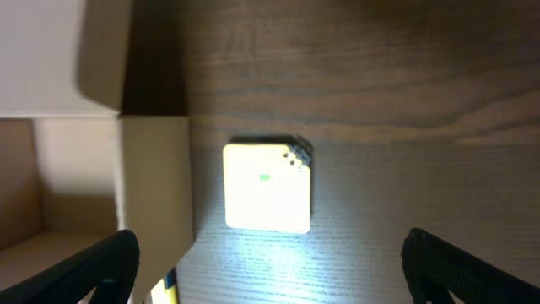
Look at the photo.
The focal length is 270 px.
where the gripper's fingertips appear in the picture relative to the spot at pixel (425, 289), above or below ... Above
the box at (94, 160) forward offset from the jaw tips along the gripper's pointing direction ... 19 centimeters
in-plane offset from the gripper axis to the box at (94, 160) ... Left 19 centimeters; down 6 centimeters
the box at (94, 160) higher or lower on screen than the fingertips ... Higher
